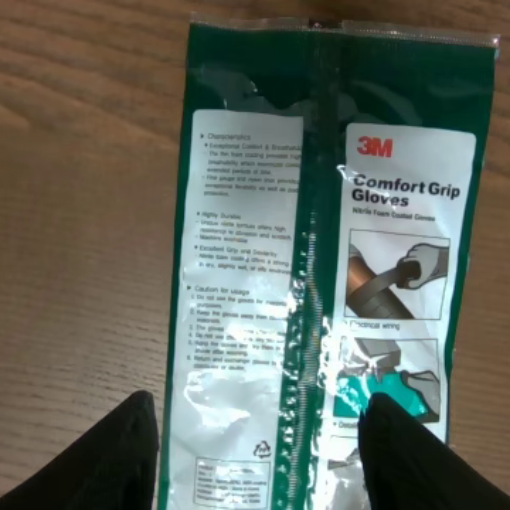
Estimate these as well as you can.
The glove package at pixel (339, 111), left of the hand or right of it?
right
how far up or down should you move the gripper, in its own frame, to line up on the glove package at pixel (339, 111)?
up: 4.0cm
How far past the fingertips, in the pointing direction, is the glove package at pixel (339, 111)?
13.8cm
